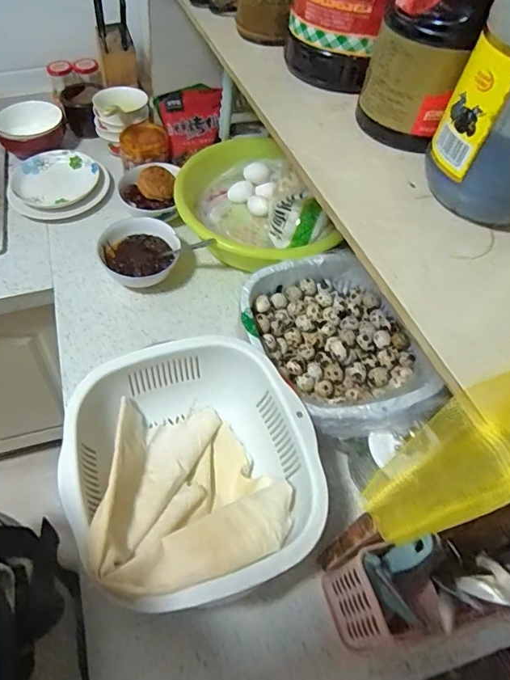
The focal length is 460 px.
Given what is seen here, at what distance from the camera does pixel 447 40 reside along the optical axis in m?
0.290

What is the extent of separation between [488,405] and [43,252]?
73.6 cm

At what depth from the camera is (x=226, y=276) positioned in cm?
80.4

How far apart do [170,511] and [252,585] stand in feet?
0.376

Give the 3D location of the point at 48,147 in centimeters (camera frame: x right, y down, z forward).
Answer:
(-44.8, -41.5, 87.7)

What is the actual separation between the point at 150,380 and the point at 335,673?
353 mm

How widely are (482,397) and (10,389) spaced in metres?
1.018

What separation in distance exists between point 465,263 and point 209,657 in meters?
0.468

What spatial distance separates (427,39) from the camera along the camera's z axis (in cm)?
29.4

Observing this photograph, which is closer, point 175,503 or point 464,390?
point 464,390

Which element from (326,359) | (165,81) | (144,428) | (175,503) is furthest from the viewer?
(165,81)

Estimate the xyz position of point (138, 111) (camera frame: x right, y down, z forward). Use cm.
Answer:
(-24.1, -47.1, 85.1)

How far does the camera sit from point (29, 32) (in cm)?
112.8

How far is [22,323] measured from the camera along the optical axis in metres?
0.804

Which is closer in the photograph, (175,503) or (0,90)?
(175,503)

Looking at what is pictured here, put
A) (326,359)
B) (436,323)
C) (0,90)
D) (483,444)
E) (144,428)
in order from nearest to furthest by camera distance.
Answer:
(483,444)
(436,323)
(144,428)
(326,359)
(0,90)

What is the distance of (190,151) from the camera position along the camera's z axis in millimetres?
870

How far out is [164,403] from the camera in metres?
0.631

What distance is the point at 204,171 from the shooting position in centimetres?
84.4

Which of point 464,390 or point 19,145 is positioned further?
point 19,145

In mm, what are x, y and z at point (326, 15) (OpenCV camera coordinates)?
(58, -263, 342)

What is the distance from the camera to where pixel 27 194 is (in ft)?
2.668

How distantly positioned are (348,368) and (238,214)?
383 mm
